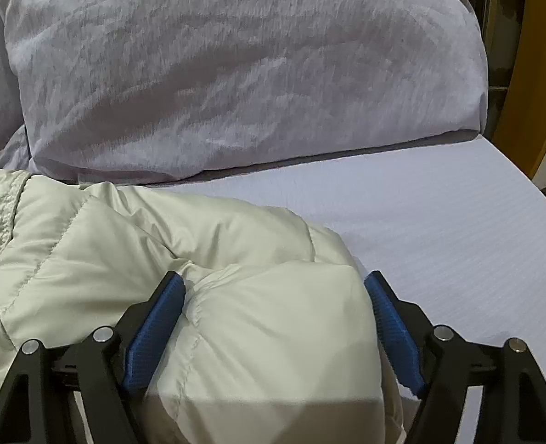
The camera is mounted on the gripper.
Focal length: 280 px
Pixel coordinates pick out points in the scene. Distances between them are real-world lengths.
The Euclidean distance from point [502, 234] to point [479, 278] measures 5.5 cm.
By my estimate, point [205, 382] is 7.5 cm from the camera.
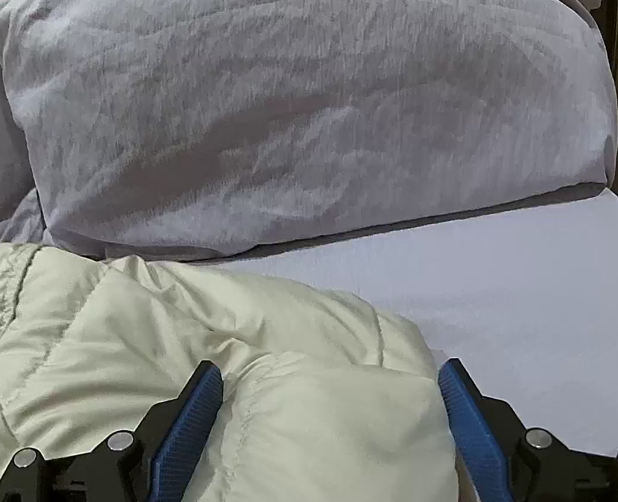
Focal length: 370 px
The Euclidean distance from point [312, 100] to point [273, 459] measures 19.4 cm.
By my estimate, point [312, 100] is 21.1 cm from the camera.
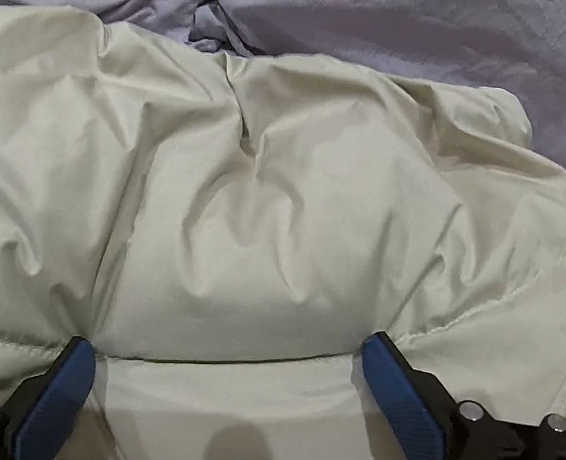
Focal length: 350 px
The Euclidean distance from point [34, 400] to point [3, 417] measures 1.0 cm.
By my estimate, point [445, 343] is 11.5 cm from the camera.
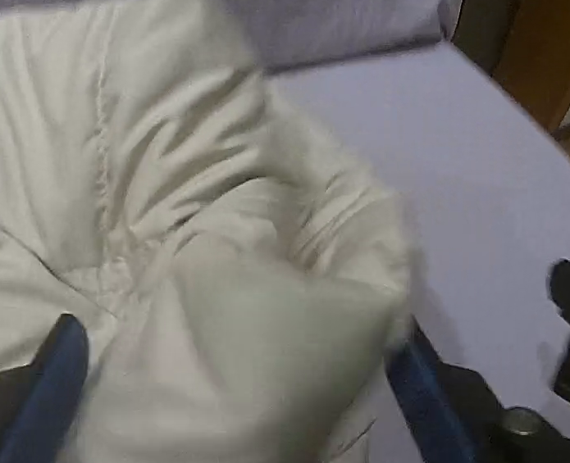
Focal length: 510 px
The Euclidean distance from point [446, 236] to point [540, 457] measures 28.2 cm.
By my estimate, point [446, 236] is 34.0 cm from the camera.
